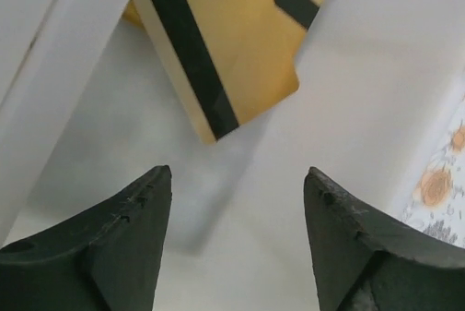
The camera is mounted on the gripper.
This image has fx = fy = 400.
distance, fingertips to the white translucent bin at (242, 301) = 10.4 cm
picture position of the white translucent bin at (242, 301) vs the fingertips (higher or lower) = lower
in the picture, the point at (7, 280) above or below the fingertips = below
